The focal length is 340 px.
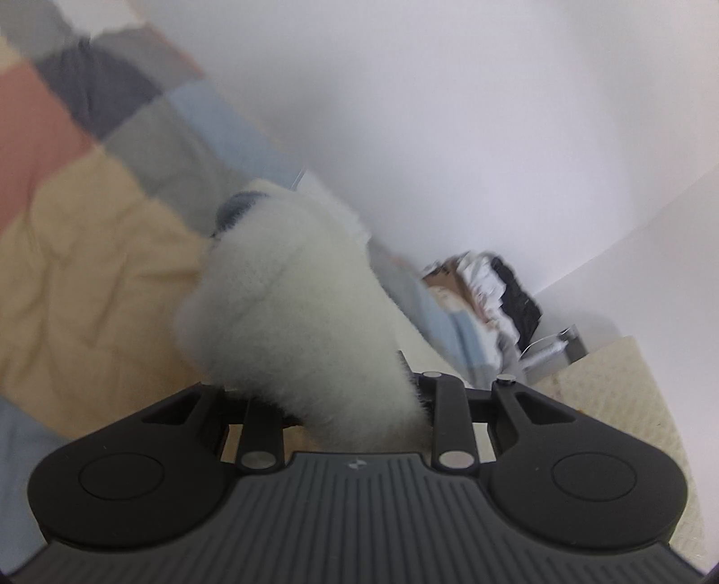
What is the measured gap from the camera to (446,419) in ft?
0.259

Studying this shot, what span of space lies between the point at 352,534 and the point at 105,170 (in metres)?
0.317

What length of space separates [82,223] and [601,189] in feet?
5.319

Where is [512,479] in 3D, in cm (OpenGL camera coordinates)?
(2.9, -3.7, -5.1)

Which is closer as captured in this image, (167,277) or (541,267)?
(167,277)

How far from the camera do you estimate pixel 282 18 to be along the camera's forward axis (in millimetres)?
737

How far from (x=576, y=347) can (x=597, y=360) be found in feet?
0.527

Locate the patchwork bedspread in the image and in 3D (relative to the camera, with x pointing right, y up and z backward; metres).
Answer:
(90, 251), at (-0.190, 0.022, -0.181)

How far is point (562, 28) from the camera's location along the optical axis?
72.2 cm

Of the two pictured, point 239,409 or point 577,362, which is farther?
point 577,362

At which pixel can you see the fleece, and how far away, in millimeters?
[296, 305], 89 millimeters

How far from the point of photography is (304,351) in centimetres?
9.0

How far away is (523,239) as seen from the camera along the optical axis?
133.1 centimetres

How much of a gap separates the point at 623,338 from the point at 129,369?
1.455 meters

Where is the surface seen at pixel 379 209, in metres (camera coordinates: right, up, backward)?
(0.068, 0.272, -1.215)

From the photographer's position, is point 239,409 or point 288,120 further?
point 288,120

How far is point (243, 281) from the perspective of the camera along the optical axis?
8.5cm

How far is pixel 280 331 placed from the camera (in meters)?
0.088

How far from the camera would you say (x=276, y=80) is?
869mm
